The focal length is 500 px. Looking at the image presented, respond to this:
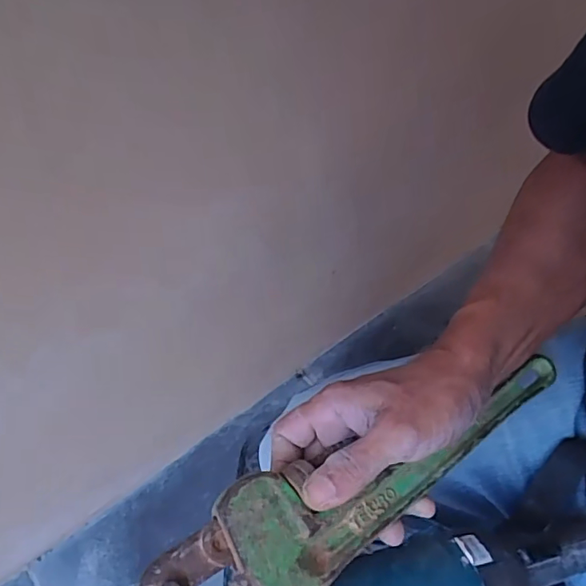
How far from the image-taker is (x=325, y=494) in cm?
25.5

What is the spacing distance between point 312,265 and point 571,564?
463 mm

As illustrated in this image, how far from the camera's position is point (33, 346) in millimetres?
459

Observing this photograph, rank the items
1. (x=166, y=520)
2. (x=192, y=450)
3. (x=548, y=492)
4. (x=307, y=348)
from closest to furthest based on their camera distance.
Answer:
(x=548, y=492)
(x=166, y=520)
(x=192, y=450)
(x=307, y=348)

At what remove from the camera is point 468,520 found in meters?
0.406

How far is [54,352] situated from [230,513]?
12.30 inches

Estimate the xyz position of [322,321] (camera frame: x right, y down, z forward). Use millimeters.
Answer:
(48, 51, 841)

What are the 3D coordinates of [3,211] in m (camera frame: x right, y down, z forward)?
(-0.232, -0.065, 0.390)

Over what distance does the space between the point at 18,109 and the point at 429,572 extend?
402 millimetres

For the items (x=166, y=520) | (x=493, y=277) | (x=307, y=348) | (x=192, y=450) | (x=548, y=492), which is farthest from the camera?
(x=307, y=348)

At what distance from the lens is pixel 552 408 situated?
1.346ft

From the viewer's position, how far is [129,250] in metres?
0.464

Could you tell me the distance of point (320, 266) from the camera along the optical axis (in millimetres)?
721

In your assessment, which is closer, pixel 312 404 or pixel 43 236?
pixel 312 404

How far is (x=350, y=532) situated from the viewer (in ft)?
0.899

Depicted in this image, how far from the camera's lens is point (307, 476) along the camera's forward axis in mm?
271

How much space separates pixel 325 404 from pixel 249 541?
0.088 m

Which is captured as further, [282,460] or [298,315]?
[298,315]

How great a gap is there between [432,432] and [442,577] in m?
0.104

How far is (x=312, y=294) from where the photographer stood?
75.6 centimetres

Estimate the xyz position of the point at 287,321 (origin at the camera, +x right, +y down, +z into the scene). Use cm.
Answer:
(-1.0, 4.6, 76.2)

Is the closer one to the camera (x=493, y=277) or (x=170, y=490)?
(x=493, y=277)

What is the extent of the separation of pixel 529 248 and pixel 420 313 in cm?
62.7
